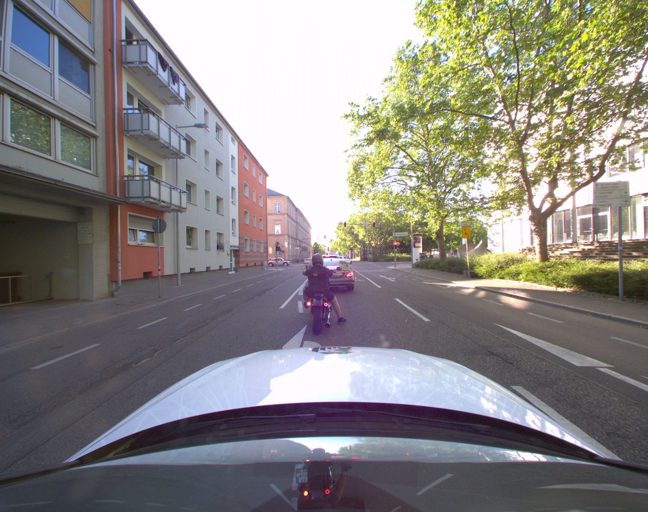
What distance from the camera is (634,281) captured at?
7155 millimetres

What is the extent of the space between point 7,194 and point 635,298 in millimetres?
18324

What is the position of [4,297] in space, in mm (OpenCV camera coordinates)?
(-11327, 1470, 8473)

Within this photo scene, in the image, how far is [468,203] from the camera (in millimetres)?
22207

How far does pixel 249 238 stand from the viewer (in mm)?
25073

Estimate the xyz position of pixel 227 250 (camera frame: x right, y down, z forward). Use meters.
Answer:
(-8.22, -0.30, 19.76)

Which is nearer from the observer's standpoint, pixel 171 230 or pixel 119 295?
pixel 119 295

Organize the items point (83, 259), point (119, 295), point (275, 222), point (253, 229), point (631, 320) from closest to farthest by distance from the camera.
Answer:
point (631, 320), point (83, 259), point (119, 295), point (253, 229), point (275, 222)

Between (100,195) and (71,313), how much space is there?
3829 mm

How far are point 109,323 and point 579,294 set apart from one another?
1427 centimetres

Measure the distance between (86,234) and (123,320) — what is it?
15.6 ft

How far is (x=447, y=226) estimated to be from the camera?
2204 cm

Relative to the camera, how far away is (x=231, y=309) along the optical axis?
7.57 metres

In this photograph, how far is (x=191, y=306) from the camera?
8281 millimetres

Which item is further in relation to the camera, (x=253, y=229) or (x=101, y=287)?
(x=253, y=229)

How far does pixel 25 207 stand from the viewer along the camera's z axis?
289 inches

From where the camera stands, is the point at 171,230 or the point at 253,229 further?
the point at 253,229

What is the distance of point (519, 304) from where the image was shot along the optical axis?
24.6ft

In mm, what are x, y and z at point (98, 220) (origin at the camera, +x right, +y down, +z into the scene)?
(-8586, -1244, 9033)

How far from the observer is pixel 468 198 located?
67.4ft

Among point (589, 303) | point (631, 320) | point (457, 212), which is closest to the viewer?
point (631, 320)

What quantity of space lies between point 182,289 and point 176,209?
12.7 ft

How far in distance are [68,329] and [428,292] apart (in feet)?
36.6
